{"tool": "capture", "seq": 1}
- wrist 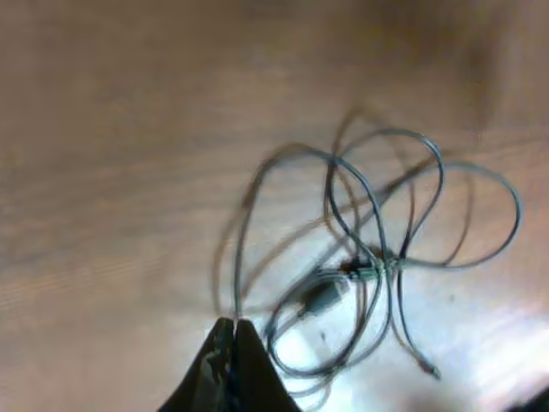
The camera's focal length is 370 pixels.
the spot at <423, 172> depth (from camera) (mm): 318
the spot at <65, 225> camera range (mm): 181
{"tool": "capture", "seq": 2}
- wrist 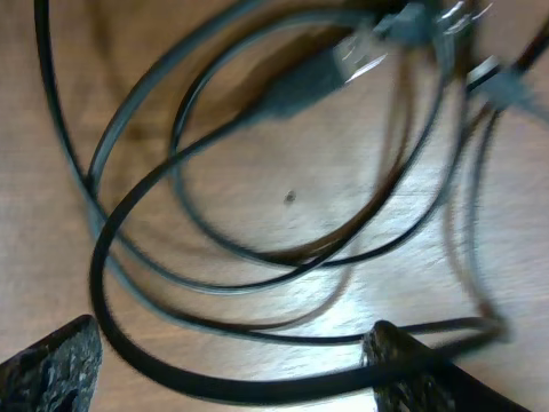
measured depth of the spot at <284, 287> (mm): 165
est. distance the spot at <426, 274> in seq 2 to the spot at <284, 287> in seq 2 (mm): 72
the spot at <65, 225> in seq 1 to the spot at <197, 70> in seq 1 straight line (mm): 109
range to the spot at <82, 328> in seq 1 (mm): 193
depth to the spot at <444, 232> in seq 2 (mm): 176
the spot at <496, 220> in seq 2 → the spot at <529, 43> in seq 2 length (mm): 76
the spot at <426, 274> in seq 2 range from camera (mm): 185
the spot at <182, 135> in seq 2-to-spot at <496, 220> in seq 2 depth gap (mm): 57
